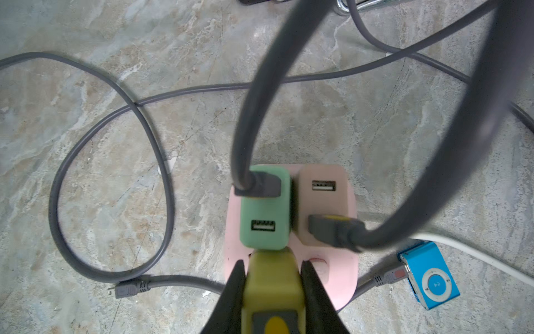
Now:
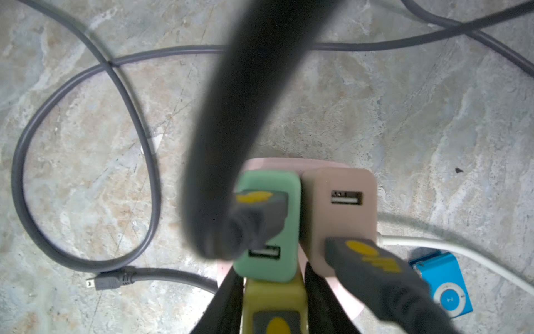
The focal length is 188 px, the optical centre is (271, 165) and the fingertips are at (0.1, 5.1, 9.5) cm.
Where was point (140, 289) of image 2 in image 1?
[155, 297]
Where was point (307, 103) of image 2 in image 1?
[294, 123]
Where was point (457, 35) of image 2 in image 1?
[409, 61]
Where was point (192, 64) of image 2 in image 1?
[200, 100]
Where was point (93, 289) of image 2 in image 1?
[112, 298]
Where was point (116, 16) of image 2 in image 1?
[141, 69]
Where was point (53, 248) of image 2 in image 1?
[79, 262]
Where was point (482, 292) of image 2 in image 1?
[469, 279]
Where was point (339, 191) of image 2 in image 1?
[318, 181]
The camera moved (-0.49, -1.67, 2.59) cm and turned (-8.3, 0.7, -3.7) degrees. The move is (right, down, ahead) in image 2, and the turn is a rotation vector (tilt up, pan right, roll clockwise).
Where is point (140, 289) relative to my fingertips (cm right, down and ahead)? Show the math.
Same point in image 1: (155, 297)
Lens distortion: small
Corrected for the turn = (155, 297) rotated by (8.3, -0.7, 3.7) degrees = (155, 254)
Parallax in y = 254 - 289 = -35 px
Pixels from centre = 254 - 165 = 89 px
Depth = (focal length * move down - pixels from centre * move ahead) / parallax = (188 * (-1.67) - 89 * 2.59) / (-35) = (-313.96 - 230.51) / (-35) = -544.47 / (-35) = 15.6 cm
Right of the camera: about -10.9 cm
Down from the camera: about 9.7 cm
Offset = (right, down, depth) - fingertips = (-10.9, 9.7, 15.6) - (0.1, 5.1, 9.5) = (-11.0, 4.6, 6.1) cm
Between the fingers? no
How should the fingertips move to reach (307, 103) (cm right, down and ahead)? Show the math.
Same point in image 1: (294, 123)
Lens distortion: small
Corrected for the turn = (294, 123) rotated by (8.3, -0.7, 3.7) degrees = (296, 95)
Parallax in x = 296 - 307 = -11 px
Pixels from centre = 296 - 271 = 25 px
Depth = (focal length * move right - pixels from centre * move ahead) / parallax = (188 * (-0.49) - 25 * 2.59) / (-11) = (-92.12 - 64.75) / (-11) = -156.87 / (-11) = 14.3 cm
Right of the camera: about 2.7 cm
Down from the camera: about -4.4 cm
Offset = (right, down, depth) - fingertips = (2.7, -4.4, 14.3) - (0.1, 5.1, 9.5) = (2.6, -9.5, 4.8) cm
Between the fingers? no
